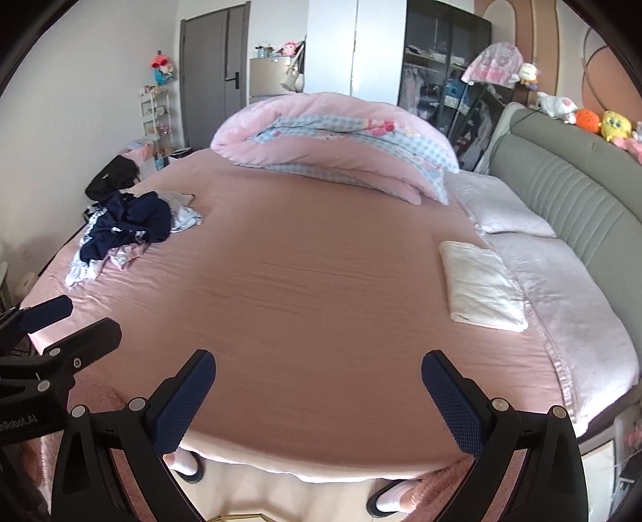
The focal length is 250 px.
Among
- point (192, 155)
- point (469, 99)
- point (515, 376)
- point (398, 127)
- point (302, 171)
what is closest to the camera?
point (515, 376)

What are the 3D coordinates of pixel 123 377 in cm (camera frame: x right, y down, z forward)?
(-33.6, 16.9, 29.5)

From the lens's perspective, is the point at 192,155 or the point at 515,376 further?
the point at 192,155

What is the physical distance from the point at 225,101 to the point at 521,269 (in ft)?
9.762

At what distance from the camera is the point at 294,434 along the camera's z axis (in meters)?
0.284

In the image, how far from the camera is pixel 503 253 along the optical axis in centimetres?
61.2

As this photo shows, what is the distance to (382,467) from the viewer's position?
25.2 cm

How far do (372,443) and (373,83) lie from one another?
2.211 m

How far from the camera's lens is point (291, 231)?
2.066ft

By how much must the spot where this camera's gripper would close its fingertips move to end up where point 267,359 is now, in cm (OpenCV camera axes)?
(-8.6, 9.1, 23.7)

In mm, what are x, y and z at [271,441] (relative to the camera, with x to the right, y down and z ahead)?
(-67, 217, 273)

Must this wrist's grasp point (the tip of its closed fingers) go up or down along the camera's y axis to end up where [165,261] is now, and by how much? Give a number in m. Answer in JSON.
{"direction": "up", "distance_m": 0.076}

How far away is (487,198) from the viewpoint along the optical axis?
0.879m

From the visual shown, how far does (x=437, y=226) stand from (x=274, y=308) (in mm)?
573

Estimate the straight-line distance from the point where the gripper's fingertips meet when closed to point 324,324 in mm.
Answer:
299

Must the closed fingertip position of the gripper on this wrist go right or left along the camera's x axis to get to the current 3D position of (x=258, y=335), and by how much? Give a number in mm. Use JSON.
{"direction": "left", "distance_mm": 106}

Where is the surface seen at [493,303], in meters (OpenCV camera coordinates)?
(0.369, 0.055, 0.439)

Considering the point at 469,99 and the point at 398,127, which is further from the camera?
the point at 469,99

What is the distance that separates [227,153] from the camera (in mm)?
839

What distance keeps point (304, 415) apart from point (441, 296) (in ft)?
1.202

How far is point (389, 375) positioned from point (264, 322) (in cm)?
22.7

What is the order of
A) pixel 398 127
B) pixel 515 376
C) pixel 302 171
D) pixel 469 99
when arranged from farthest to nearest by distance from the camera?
pixel 469 99 → pixel 302 171 → pixel 398 127 → pixel 515 376

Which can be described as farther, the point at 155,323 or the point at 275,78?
the point at 275,78

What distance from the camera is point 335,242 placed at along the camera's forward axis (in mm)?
606

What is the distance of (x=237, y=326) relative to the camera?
40.6 cm

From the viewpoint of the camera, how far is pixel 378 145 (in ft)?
2.495

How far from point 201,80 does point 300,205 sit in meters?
2.657
